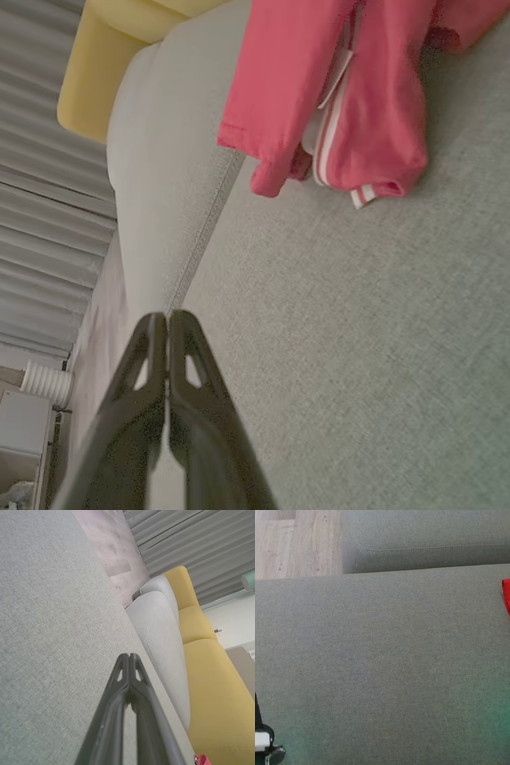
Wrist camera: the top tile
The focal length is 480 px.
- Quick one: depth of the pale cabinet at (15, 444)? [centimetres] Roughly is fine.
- about 251 centimetres
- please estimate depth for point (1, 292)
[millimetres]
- about 3620 millimetres
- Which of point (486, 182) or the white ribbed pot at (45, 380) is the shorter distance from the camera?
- point (486, 182)
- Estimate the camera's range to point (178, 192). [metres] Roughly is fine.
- about 0.65 metres
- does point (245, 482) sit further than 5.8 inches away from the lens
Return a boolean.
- false
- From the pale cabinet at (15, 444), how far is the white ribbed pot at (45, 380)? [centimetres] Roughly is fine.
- about 72 centimetres
